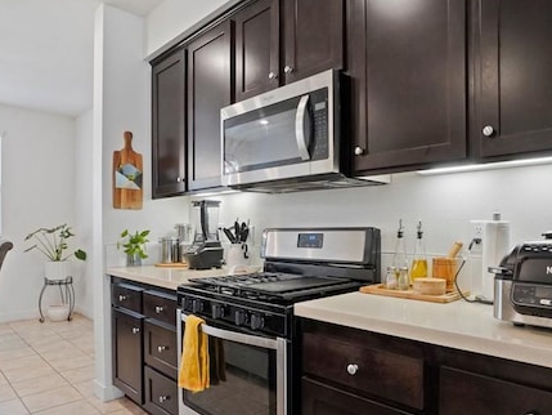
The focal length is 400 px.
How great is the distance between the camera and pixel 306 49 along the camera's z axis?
1.89 meters

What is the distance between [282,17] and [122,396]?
268 centimetres

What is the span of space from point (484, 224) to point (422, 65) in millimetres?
640

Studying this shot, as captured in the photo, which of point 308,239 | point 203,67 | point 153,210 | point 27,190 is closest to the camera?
point 308,239

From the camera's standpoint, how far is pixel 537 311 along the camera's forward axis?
1.02 metres

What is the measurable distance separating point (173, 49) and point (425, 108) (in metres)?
2.07

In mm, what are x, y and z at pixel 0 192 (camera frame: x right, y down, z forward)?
(-3497, -174, 5299)

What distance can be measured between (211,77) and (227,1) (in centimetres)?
43

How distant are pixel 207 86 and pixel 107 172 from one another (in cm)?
98

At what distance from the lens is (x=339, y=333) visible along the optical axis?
4.41ft

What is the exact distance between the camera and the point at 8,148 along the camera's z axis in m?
5.40

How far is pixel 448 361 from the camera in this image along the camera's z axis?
1.07 meters

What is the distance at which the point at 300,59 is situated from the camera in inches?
75.3

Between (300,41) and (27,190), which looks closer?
(300,41)

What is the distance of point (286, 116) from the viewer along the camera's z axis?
6.24 feet

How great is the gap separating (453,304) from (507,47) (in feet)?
2.89

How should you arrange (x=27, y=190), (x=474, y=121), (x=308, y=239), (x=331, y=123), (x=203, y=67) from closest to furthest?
(x=474, y=121)
(x=331, y=123)
(x=308, y=239)
(x=203, y=67)
(x=27, y=190)

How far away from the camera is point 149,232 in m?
3.11

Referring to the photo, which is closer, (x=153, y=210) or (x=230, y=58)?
(x=230, y=58)

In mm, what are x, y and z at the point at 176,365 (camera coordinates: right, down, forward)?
(-531, 854, 2135)

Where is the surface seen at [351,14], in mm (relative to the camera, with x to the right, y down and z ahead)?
(323, -803, 1703)

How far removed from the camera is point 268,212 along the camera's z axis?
258cm
